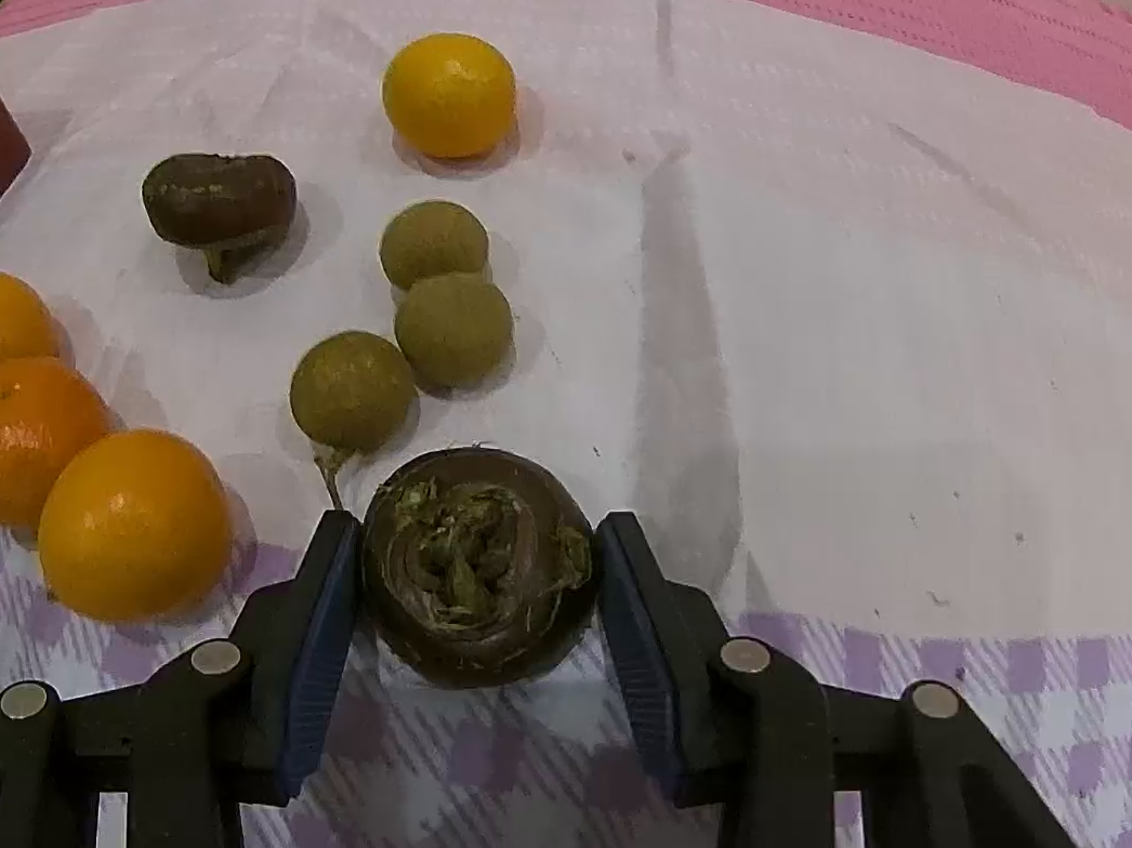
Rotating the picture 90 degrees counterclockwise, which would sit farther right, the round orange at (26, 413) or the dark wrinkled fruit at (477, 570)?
The dark wrinkled fruit

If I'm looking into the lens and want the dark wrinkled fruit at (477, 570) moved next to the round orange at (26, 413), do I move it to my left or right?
Right

